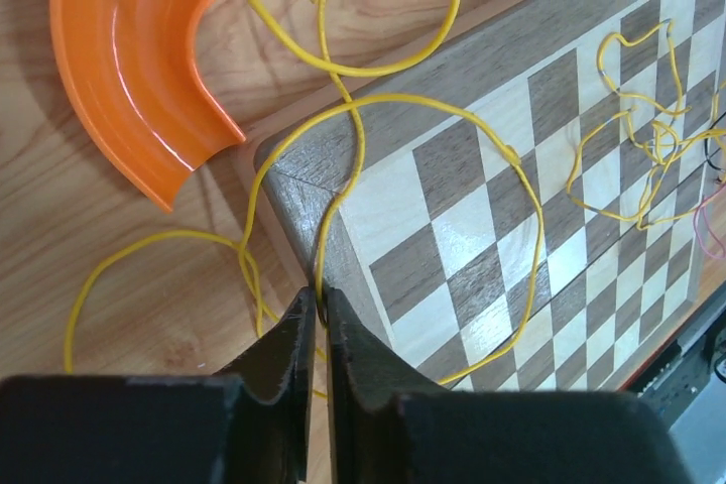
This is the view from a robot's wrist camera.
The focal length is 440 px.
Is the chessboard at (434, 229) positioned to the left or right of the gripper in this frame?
Right
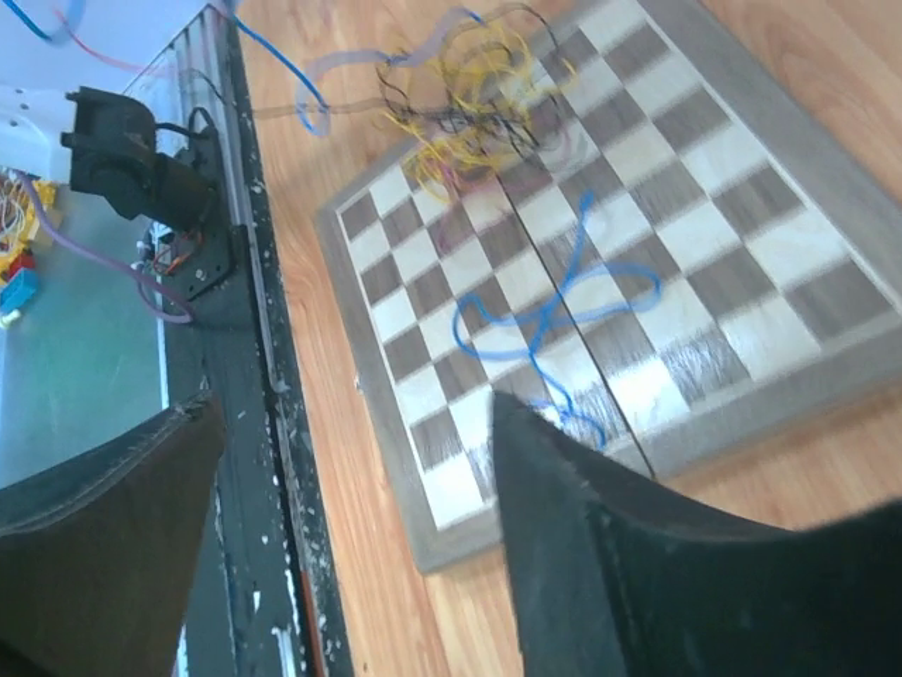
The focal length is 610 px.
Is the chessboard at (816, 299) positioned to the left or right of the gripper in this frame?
Right
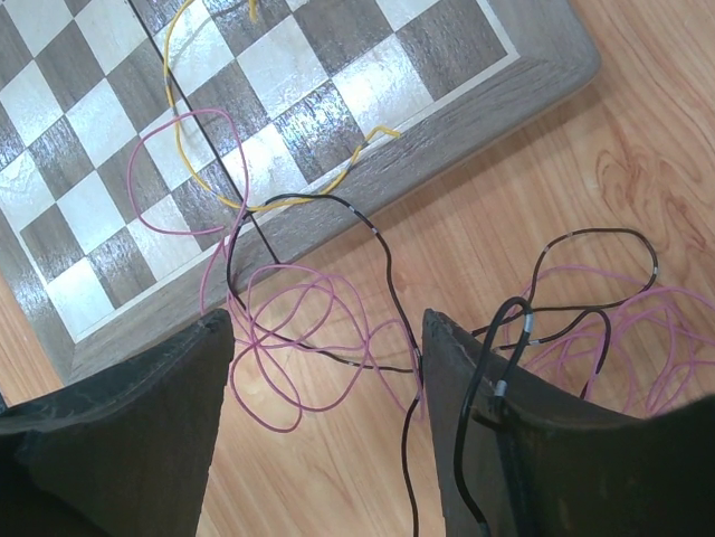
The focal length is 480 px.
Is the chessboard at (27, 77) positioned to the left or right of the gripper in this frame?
Left
